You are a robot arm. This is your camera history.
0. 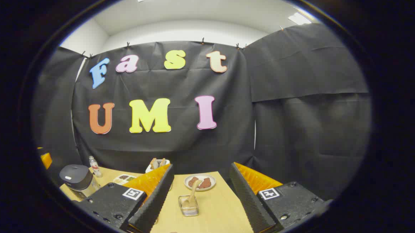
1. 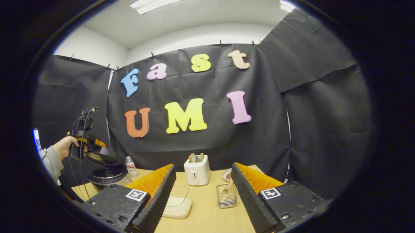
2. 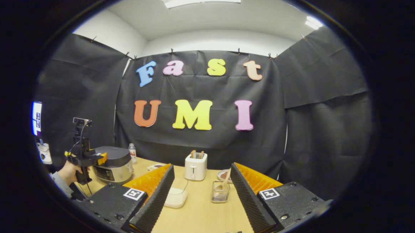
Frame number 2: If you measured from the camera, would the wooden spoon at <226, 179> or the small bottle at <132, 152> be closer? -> wooden spoon
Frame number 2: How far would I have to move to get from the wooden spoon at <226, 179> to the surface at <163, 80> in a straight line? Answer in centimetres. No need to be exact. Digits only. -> 115
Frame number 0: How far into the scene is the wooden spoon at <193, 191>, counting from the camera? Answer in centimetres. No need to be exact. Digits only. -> 40
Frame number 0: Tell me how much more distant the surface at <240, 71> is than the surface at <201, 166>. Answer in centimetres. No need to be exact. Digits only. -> 15
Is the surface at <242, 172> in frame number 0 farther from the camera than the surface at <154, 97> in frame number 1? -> No
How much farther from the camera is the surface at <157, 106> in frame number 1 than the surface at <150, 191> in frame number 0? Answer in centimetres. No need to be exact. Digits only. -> 92
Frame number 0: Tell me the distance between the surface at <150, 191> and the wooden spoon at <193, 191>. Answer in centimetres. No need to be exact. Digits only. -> 45
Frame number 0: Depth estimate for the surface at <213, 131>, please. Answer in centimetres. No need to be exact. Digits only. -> 95
